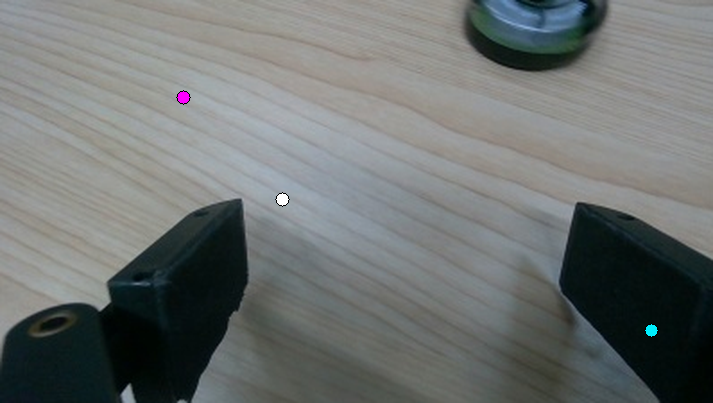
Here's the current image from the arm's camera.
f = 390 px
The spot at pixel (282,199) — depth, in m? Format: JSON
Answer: {"estimate_m": 0.118}
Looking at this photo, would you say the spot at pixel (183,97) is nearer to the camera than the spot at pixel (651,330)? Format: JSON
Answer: {"estimate": false}
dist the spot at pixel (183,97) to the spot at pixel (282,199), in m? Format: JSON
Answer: {"estimate_m": 0.058}
